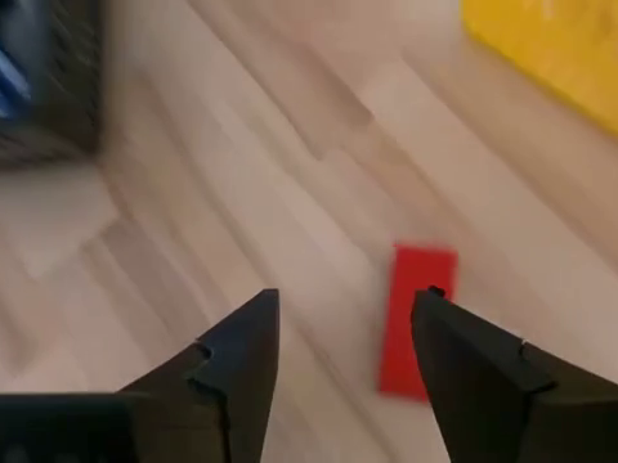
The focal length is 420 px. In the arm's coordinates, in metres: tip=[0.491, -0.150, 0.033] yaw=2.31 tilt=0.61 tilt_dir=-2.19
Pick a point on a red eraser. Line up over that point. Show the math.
Red eraser: at (424, 265)
Spot straight below the gripper: (356, 312)
Error right in the picture: about 0.023 m
Error up in the picture: about 0.014 m
Picture right, in the arm's axes = (cos(yaw), sin(yaw)) = (cos(2.31), sin(2.31)) = (-0.674, 0.739)
Picture up, in the arm's axes = (-sin(yaw), cos(yaw)) = (-0.739, -0.674)
Move = error right * picture right + error up * picture up = 0.023 * (-0.674, 0.739) + 0.014 * (-0.739, -0.674) = (-0.026, 0.008) m
Target = tip + move = (0.491, -0.150) + (-0.026, 0.008) = (0.465, -0.142) m
Distance to move = sqrt((-0.026)^2 + 0.008^2) = 0.027 m
Lined up before moving (within 0.02 m)? 0.027 >= 0.02, so no
